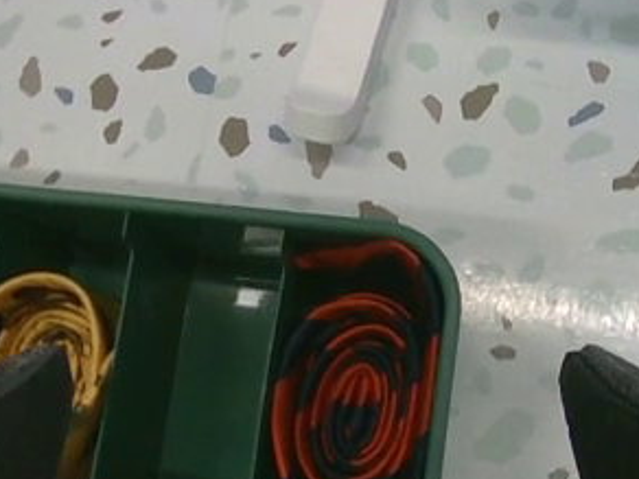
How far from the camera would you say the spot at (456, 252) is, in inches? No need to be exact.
approximately 15 inches
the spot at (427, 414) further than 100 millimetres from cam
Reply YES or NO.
YES
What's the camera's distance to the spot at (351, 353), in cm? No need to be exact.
approximately 31 centimetres
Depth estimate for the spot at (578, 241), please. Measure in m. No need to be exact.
approximately 0.36 metres
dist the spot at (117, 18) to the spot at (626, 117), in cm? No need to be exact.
approximately 24 centimetres
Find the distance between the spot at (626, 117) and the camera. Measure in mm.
approximately 368 millimetres
